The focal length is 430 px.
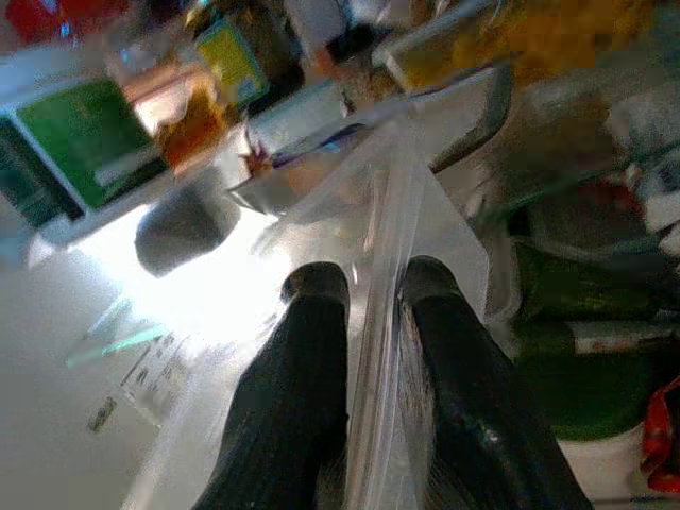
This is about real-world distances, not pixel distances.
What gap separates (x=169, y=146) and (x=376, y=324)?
0.259 meters

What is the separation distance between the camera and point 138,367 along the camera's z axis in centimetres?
32.1

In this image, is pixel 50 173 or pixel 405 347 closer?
pixel 405 347

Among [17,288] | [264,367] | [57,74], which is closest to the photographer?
[264,367]

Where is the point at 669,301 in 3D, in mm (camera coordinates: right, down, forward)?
(204, 33, 263)

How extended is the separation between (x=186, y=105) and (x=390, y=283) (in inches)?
10.72

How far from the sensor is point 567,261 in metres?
0.288

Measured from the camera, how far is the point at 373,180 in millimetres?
139

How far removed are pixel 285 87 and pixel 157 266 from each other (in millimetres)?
162

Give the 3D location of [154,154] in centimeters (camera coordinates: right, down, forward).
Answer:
(-11.1, -5.5, 25.5)

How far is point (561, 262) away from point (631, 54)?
13.0 cm

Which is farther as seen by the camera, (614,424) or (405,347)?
(614,424)

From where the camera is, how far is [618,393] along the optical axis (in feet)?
0.852

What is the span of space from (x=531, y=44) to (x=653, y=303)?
0.174 metres

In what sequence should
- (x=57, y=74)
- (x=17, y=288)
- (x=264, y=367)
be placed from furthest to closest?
(x=17, y=288)
(x=57, y=74)
(x=264, y=367)

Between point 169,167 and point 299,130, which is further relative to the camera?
point 299,130

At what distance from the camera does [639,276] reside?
0.267m

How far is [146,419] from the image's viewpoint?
31.5 centimetres

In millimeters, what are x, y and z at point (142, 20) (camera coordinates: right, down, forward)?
(-154, -177, 333)

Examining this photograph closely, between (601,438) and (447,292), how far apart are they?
0.251 meters

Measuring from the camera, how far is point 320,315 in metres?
0.073

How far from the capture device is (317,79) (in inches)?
13.09

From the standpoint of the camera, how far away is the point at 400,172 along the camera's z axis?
0.380 ft
